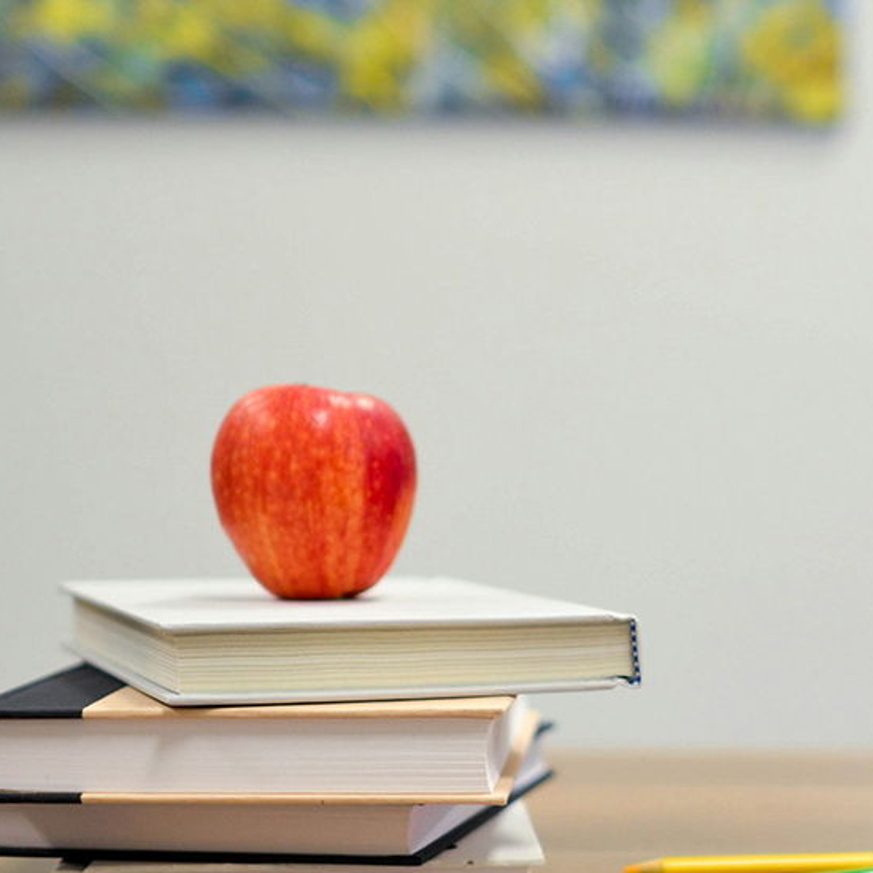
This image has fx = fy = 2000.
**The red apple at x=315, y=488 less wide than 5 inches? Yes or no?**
yes

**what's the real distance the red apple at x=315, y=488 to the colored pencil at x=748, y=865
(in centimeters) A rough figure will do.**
22

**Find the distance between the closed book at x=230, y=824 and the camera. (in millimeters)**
659

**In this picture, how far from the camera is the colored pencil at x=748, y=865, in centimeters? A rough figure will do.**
72

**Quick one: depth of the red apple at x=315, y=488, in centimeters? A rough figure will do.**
76

